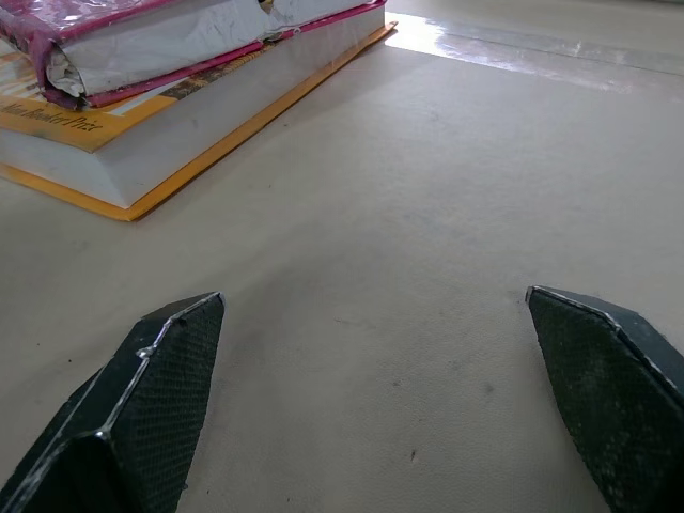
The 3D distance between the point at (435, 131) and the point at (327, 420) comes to 6 inches.
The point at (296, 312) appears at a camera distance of 5 inches.
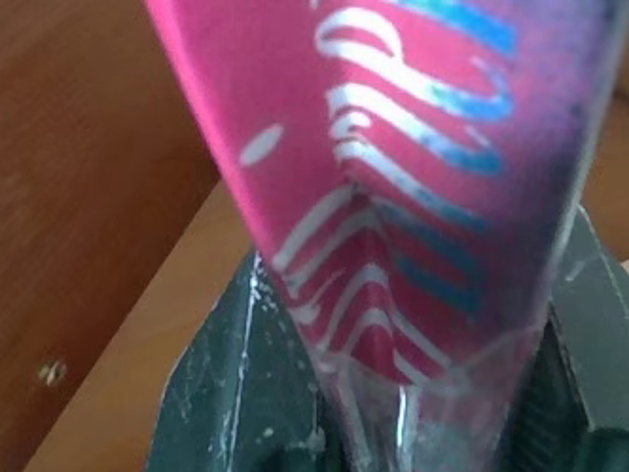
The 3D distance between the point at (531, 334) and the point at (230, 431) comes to 1 inch.
